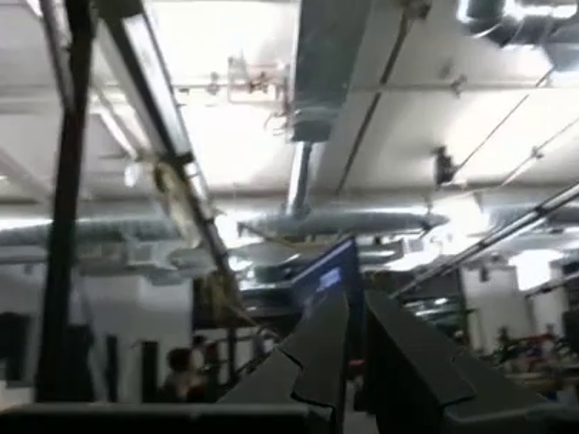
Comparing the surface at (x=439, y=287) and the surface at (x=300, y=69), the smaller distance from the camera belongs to the surface at (x=300, y=69).
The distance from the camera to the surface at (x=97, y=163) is 13.1 feet.
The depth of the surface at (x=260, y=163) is 13.2 feet.
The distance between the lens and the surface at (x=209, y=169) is 13.3 feet.
